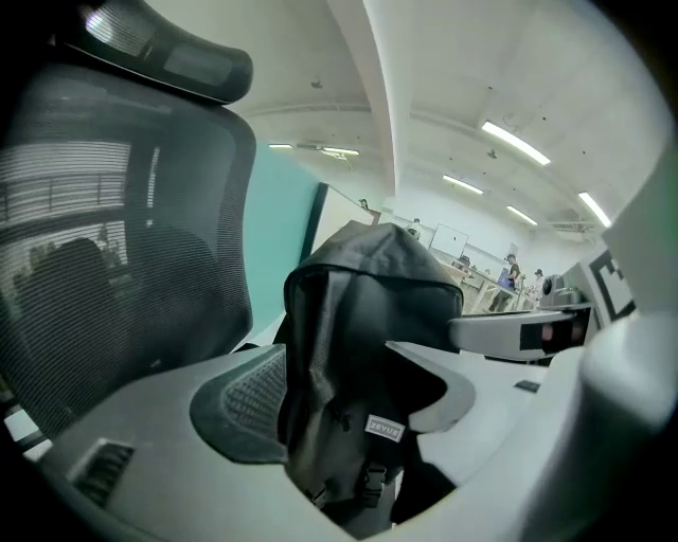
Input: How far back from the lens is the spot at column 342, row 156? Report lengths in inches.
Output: 189.0 in
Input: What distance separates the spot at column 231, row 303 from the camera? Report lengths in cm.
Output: 29.3 cm
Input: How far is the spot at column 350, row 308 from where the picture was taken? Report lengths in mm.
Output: 111 mm
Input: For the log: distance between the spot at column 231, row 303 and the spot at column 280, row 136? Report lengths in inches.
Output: 254.0 in
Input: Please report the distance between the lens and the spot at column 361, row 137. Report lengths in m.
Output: 3.792 m
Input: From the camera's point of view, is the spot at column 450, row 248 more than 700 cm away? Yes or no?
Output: No
